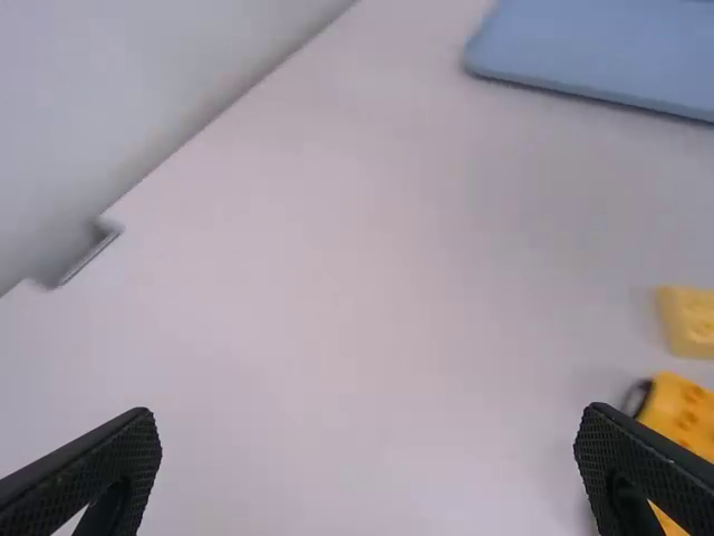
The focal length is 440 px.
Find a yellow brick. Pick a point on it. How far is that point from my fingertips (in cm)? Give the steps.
Where the fingertips would meet: at (368, 430), depth ≈ 9.5 cm
Yellow brick: at (685, 306), depth ≈ 25.1 cm
Forward = object depth - fingertip depth = 25.1 - 9.5 = 15.6 cm
Right of the fingertips ≈ 18.5 cm
Down from the fingertips ≈ -1.4 cm
Total distance = sqrt(forward^2 + right^2 + down^2) = sqrt(15.6^2 + 18.5^2 + (-1.4)^2) = 24.2 cm
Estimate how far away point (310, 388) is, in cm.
24.9
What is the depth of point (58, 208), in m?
0.332
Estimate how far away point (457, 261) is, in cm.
30.2
